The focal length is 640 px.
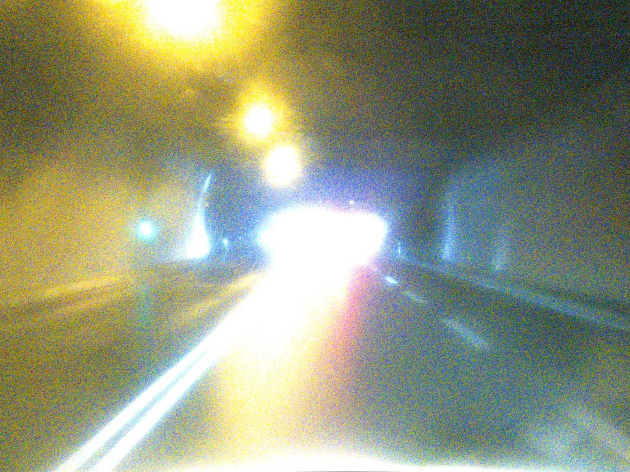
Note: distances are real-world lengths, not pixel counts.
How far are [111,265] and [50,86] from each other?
738 centimetres

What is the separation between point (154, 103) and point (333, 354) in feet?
41.5

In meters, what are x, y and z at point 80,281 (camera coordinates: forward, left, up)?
(17.69, 6.39, -1.18)

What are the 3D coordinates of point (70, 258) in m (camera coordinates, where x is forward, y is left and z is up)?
(17.60, 6.62, -0.59)

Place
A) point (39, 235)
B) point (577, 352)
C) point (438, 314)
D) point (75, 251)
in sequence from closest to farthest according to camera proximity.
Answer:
point (577, 352) < point (438, 314) < point (39, 235) < point (75, 251)

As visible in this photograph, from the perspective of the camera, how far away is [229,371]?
26.1 feet

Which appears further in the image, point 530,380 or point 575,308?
point 575,308

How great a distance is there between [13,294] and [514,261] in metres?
16.4

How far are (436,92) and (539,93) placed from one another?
8.27 ft

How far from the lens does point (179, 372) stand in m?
7.24

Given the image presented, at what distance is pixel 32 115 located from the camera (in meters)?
14.6

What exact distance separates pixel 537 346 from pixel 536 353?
0.67 meters

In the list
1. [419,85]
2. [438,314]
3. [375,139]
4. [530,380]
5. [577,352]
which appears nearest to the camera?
[530,380]

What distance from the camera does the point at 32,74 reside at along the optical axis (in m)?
13.8

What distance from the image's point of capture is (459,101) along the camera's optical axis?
53.1ft

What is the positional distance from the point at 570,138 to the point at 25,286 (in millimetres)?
14039

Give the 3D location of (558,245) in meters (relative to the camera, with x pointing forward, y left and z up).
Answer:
(18.89, -7.35, -0.27)

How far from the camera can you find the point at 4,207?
14.1 meters

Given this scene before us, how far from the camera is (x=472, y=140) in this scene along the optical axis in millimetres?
22184

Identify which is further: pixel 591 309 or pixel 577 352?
pixel 591 309

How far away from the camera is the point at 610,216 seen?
15.3m

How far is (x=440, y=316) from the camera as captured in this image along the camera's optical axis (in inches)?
472

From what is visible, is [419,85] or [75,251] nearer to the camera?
[419,85]
